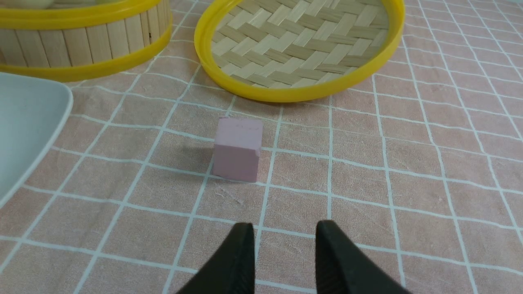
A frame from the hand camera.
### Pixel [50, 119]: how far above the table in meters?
0.016 m

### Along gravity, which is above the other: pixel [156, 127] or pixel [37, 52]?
Pixel [37, 52]

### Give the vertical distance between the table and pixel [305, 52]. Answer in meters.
0.021 m

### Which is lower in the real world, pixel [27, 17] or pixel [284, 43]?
Pixel [284, 43]

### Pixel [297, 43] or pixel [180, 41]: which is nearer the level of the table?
Pixel [180, 41]

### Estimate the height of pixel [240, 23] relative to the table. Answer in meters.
0.017 m

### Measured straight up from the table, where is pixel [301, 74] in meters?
0.018 m

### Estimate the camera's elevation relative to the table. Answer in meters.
0.216 m

